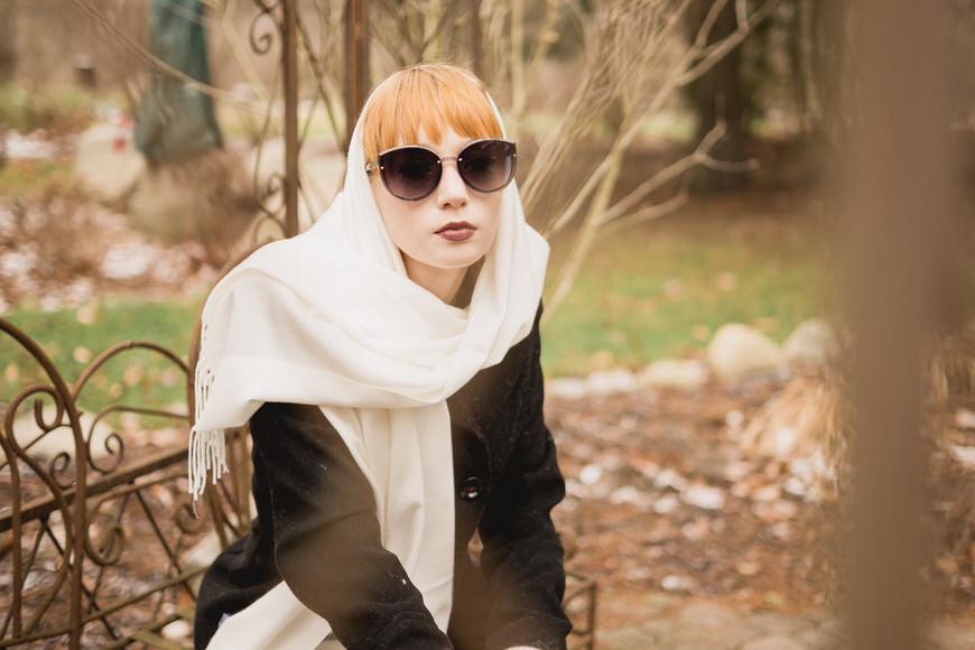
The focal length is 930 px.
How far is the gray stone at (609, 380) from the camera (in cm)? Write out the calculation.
Endpoints: (587, 385), (637, 378)
Real size ≈ 35.0 cm
Apparent size = √((637 - 587)² + (385 - 378)²) = 50 px
Distance from the camera = focal length · real size / apparent size = 930 · 35.0 / 50 = 651.0 cm
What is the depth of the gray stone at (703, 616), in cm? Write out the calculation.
Endpoints: (678, 611), (738, 616)
Real size ≈ 21.5 cm
Apparent size = √((738 - 678)² + (616 - 611)²) = 60 px
Distance from the camera = focal length · real size / apparent size = 930 · 21.5 / 60 = 333.2 cm
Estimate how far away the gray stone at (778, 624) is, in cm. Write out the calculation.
Endpoints: (752, 624), (813, 625)
Real size ≈ 21.3 cm
Apparent size = √((813 - 752)² + (625 - 624)²) = 61 px
Distance from the camera = focal length · real size / apparent size = 930 · 21.3 / 61 = 324.7 cm
